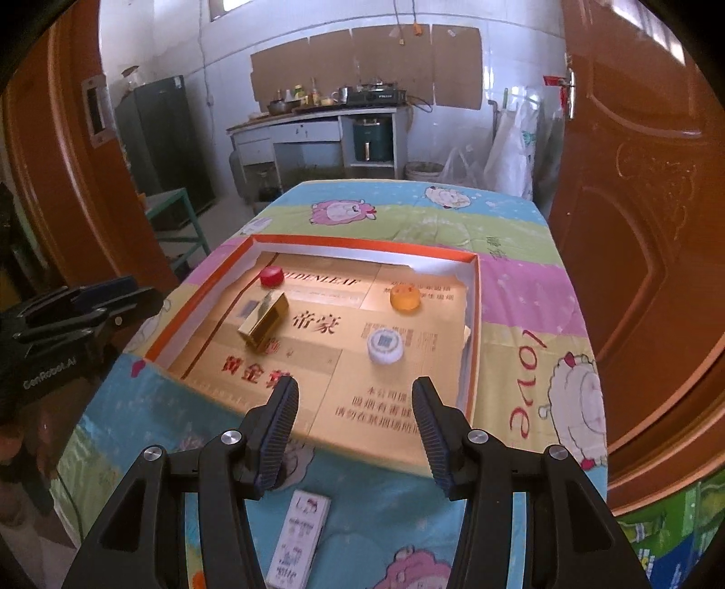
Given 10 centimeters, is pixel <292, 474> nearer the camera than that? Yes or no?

no

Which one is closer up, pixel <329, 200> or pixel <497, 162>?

pixel <329, 200>

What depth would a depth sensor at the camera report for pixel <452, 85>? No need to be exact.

135 centimeters

